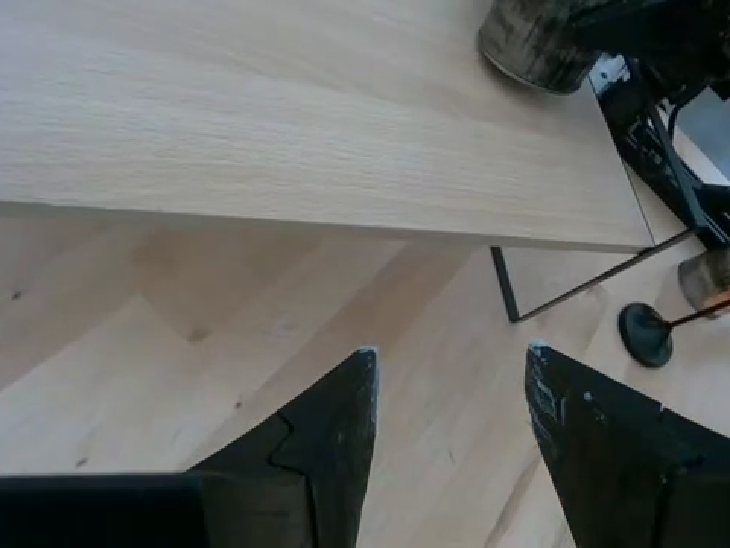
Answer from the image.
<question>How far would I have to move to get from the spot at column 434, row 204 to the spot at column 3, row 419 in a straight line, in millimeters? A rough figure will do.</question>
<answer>245mm</answer>
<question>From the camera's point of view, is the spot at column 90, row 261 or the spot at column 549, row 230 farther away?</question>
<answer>the spot at column 90, row 261</answer>
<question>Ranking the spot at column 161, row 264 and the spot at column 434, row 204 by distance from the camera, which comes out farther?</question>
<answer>the spot at column 161, row 264</answer>
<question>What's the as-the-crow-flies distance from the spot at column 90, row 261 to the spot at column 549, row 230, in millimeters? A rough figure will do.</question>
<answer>274mm</answer>
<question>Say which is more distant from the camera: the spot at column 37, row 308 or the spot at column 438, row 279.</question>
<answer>the spot at column 438, row 279</answer>
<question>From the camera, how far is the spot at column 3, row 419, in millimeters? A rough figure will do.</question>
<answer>264mm</answer>
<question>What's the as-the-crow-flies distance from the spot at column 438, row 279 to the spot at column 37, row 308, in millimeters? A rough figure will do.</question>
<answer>274mm</answer>
